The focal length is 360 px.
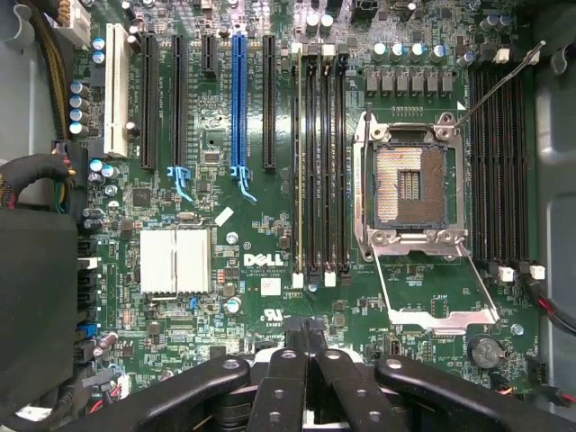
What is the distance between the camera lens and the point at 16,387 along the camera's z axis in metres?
0.168

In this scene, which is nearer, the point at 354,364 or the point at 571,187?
the point at 354,364

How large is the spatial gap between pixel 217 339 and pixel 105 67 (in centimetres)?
19.7

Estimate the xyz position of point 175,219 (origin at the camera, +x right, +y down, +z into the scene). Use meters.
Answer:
(-0.075, -0.001, 0.241)

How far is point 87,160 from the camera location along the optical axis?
0.238 metres

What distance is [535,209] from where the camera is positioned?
0.807 feet

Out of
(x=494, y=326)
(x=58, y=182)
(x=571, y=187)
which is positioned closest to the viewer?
(x=58, y=182)

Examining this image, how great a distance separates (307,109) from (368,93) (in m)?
0.044

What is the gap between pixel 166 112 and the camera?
242 mm

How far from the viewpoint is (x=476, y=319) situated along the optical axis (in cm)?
19.3

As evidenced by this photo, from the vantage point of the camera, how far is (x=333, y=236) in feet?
0.782

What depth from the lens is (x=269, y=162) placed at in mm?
239

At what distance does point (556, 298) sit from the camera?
9.17 inches

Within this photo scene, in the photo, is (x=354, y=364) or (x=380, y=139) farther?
(x=380, y=139)

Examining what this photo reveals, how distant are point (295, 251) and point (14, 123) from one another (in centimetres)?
18.2

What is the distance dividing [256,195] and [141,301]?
4.13 inches

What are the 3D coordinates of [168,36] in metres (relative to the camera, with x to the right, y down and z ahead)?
(-0.082, -0.128, 0.244)

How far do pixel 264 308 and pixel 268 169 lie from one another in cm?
9.4

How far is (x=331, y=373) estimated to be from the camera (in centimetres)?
9.8

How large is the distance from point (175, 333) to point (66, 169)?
4.83 inches

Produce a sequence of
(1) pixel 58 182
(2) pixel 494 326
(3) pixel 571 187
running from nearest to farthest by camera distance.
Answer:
(1) pixel 58 182 → (3) pixel 571 187 → (2) pixel 494 326

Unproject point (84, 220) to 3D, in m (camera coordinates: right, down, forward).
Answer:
(-0.134, 0.000, 0.233)

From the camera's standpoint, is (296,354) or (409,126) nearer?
(296,354)
